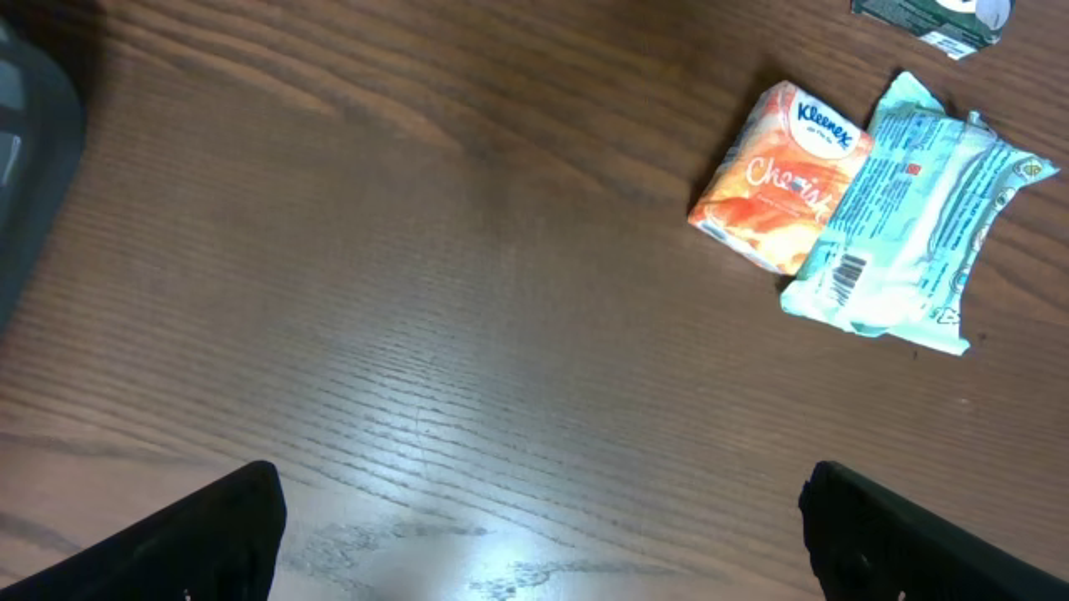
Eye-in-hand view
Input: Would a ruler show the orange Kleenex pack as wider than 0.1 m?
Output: no
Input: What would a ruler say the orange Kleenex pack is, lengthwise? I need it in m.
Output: 0.075
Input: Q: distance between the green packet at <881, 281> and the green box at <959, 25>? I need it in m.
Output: 0.124
